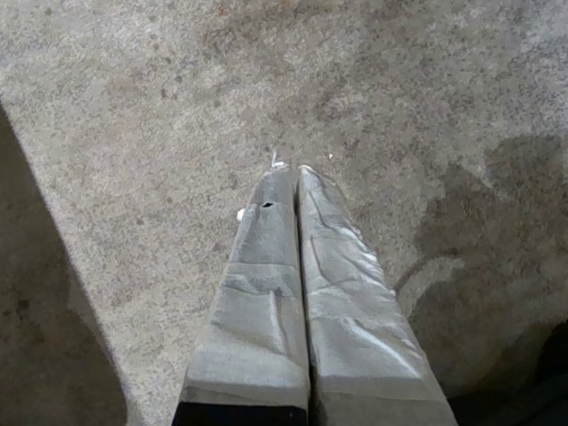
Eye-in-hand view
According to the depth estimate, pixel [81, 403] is 54.9 cm from the camera.
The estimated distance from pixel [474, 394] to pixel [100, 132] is 47.3 cm.
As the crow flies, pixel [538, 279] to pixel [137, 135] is 42.9 cm.
